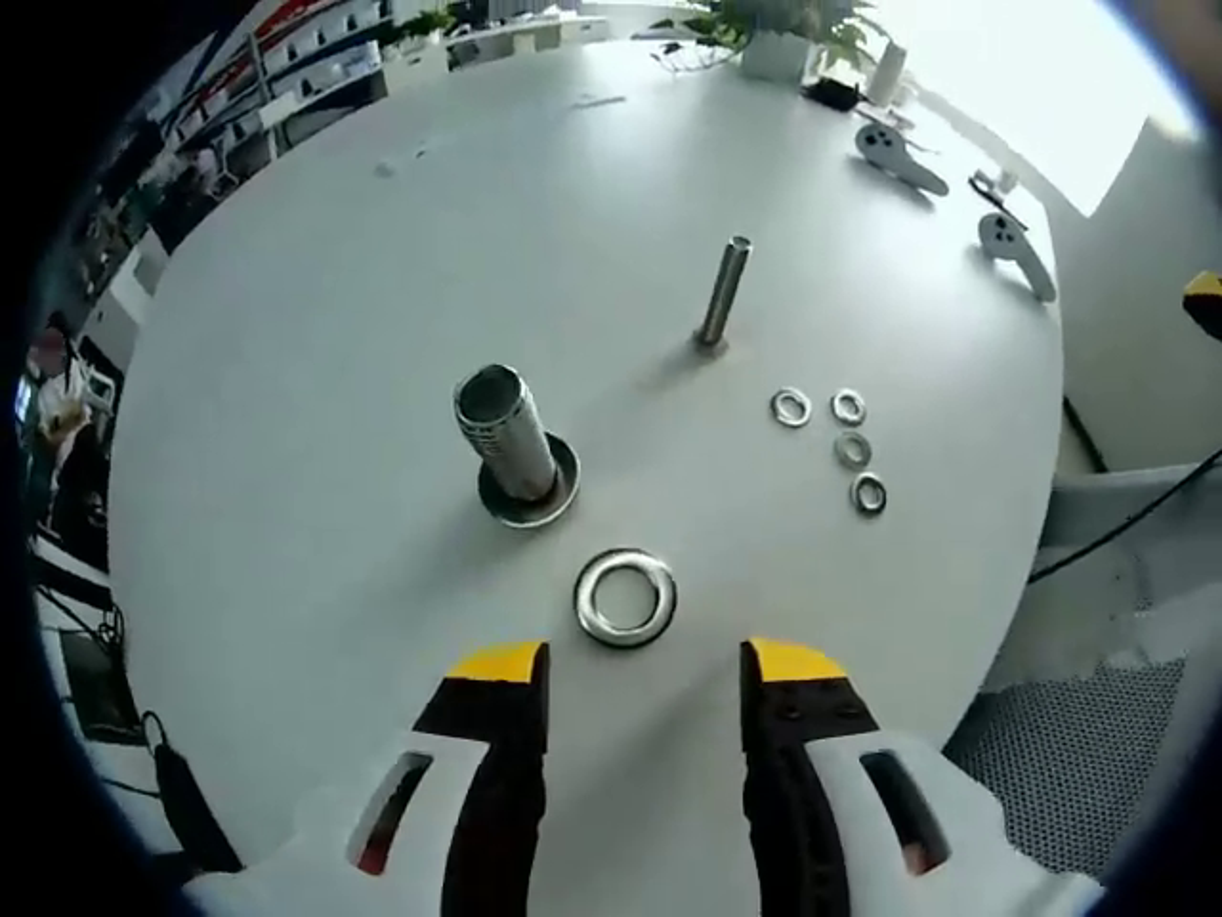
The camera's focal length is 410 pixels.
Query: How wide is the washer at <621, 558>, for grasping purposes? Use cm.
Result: Roughly 3.5 cm.
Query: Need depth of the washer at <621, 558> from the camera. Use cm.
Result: Roughly 14.0 cm.
